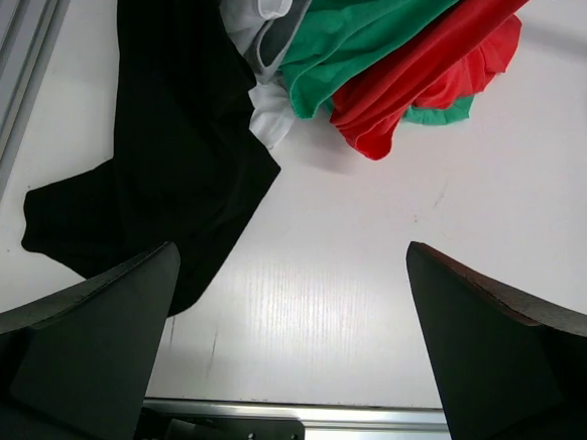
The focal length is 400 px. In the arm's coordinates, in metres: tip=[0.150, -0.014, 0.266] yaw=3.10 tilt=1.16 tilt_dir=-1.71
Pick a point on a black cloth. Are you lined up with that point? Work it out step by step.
Black cloth: at (187, 178)
Spot straight below the gripper: (236, 288)
Gap right in the image ≈ -0.053 m
Gap up in the image ≈ 0.098 m
Image right, in the arm's axes = (cos(yaw), sin(yaw)) = (cos(3.10), sin(3.10)) = (-0.999, 0.042)
Image up, in the arm's axes = (-sin(yaw), cos(yaw)) = (-0.042, -0.999)
Move = gap right × image right + gap up × image up = -0.053 × (-0.999, 0.042) + 0.098 × (-0.042, -0.999) = (0.049, -0.100) m
Target = tip + move = (0.150, -0.014) + (0.049, -0.100) = (0.199, -0.114) m
Distance to move = √(0.049² + (-0.100)²) = 0.111 m
Lined up (within 0.02 m)? 0.111 ≥ 0.02, so no
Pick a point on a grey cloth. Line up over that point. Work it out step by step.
Grey cloth: at (260, 35)
Spot straight below the gripper: (236, 288)
Gap right in the image ≈ 0.004 m
Gap up in the image ≈ 0.202 m
Image right, in the arm's axes = (cos(yaw), sin(yaw)) = (cos(3.10), sin(3.10)) = (-0.999, 0.042)
Image up, in the arm's axes = (-sin(yaw), cos(yaw)) = (-0.042, -0.999)
Move = gap right × image right + gap up × image up = 0.004 × (-0.999, 0.042) + 0.202 × (-0.042, -0.999) = (-0.012, -0.202) m
Target = tip + move = (0.150, -0.014) + (-0.012, -0.202) = (0.138, -0.216) m
Distance to move = √((-0.012)² + (-0.202)²) = 0.202 m
Lined up already (within 0.02 m)? 0.202 ≥ 0.02, so no
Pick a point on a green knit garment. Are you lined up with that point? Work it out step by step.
Green knit garment: at (372, 5)
Spot straight below the gripper: (236, 288)
Gap right in the image ≈ 0.073 m
Gap up in the image ≈ 0.181 m
Image right, in the arm's axes = (cos(yaw), sin(yaw)) = (cos(3.10), sin(3.10)) = (-0.999, 0.042)
Image up, in the arm's axes = (-sin(yaw), cos(yaw)) = (-0.042, -0.999)
Move = gap right × image right + gap up × image up = 0.073 × (-0.999, 0.042) + 0.181 × (-0.042, -0.999) = (-0.081, -0.178) m
Target = tip + move = (0.150, -0.014) + (-0.081, -0.178) = (0.069, -0.192) m
Distance to move = √((-0.081)² + (-0.178)²) = 0.196 m
Lined up (within 0.02 m)? 0.196 ≥ 0.02, so no
